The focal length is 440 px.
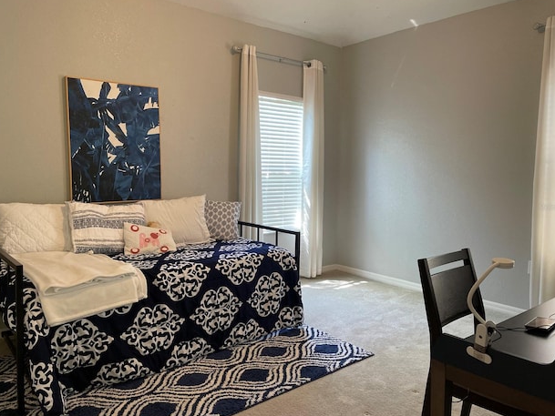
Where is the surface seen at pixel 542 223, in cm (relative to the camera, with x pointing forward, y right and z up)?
(308, 187, -11)

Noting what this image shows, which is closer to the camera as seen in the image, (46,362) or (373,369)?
(46,362)

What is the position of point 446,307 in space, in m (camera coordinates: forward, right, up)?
(1.62, 0.62, -0.37)

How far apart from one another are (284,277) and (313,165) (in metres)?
1.59

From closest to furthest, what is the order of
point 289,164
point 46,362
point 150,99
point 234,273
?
point 46,362, point 234,273, point 150,99, point 289,164

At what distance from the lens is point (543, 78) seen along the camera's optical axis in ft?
9.91

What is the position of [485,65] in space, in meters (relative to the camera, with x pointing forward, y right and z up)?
(3.49, 1.65, 1.14)

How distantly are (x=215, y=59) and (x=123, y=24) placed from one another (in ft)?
2.55

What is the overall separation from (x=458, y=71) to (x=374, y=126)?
3.09 ft

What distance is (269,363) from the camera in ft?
8.37

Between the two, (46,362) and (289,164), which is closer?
(46,362)

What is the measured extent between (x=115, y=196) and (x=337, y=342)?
1885 millimetres

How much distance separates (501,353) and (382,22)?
344 cm

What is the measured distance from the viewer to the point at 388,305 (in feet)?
12.0

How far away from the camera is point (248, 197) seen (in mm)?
3830

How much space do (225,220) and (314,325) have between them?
1.03m

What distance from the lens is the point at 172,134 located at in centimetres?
350

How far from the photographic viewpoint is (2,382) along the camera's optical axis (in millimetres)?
2266

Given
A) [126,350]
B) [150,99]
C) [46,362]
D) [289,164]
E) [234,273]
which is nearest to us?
[46,362]

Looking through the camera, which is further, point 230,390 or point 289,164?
point 289,164

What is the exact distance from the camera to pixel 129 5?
3.20 m

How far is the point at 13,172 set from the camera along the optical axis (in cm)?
284

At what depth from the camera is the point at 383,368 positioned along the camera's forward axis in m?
2.54
